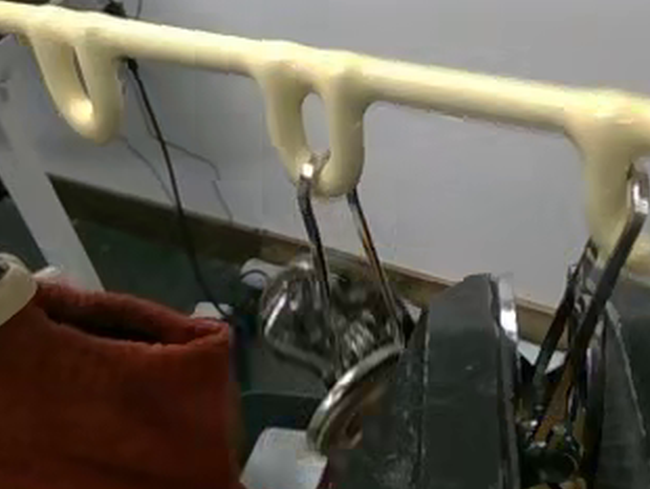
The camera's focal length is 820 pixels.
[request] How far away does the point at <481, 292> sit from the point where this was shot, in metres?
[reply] Its depth is about 0.087 m.
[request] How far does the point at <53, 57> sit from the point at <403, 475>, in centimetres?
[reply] My estimate is 7.6 cm.
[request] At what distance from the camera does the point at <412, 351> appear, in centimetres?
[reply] Roughly 8.0 cm.
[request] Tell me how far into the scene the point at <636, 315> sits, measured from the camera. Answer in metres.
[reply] 0.080 m, roughly.
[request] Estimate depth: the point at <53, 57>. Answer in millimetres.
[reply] That's 114 mm.
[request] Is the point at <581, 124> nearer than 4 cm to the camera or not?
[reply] No
